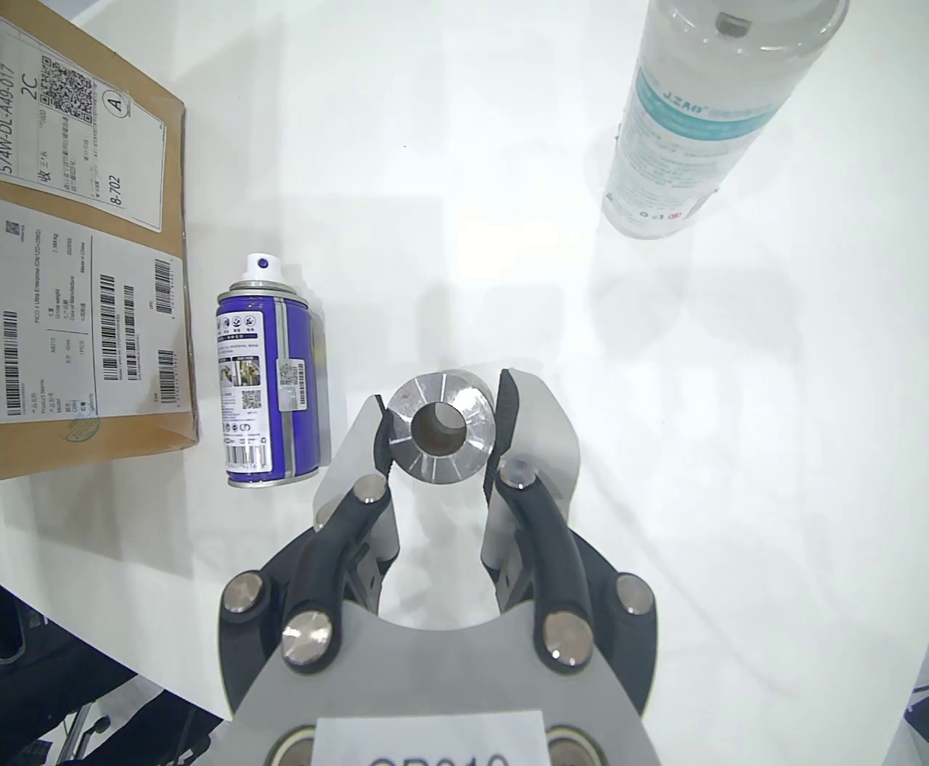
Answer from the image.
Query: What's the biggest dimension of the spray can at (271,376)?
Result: roughly 11.7 centimetres
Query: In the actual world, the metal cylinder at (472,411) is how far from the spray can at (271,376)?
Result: roughly 11.0 centimetres
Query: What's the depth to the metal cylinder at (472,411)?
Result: roughly 11.4 centimetres
